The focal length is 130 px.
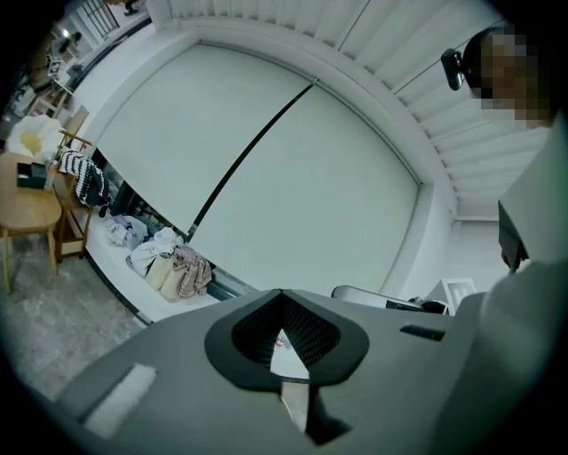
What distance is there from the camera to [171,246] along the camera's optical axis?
702mm

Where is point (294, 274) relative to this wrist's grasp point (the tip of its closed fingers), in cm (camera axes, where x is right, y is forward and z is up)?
(7.4, 86.8, -31.4)

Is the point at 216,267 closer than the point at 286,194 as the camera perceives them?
No

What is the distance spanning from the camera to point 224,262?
888mm

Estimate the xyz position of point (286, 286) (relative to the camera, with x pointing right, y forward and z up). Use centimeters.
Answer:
(2.1, 96.8, -46.5)

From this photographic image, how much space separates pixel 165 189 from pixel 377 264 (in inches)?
76.40

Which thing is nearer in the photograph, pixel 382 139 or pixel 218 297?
pixel 218 297

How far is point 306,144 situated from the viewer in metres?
0.981

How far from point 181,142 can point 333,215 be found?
4.389ft

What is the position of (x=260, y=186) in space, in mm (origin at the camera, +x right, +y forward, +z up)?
(-163, 923, 280)

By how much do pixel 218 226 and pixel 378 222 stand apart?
54.20 inches

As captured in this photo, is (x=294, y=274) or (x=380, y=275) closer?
(x=294, y=274)

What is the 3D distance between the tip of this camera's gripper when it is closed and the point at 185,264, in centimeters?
86.9

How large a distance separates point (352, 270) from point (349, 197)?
0.637 meters

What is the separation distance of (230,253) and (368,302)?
90.7 cm

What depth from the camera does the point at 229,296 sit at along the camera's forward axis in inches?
40.59

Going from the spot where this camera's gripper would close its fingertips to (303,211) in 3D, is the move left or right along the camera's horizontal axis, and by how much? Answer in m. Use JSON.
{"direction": "right", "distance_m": 0.144}

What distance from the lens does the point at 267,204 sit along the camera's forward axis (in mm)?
934

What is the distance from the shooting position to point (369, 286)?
112.2 cm

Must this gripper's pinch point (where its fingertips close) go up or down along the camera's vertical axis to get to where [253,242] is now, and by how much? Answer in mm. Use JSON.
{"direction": "down", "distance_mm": 63}

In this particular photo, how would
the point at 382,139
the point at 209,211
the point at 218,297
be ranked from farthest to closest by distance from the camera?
the point at 382,139 → the point at 218,297 → the point at 209,211

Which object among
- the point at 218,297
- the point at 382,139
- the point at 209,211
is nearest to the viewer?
the point at 209,211

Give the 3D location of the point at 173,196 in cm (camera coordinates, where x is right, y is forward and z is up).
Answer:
(-79.4, 80.1, 20.8)

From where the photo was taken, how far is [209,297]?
0.913m

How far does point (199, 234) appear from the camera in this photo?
2.801 feet

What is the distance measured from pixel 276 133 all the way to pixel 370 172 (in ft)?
3.042

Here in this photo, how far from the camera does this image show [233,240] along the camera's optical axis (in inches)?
35.31
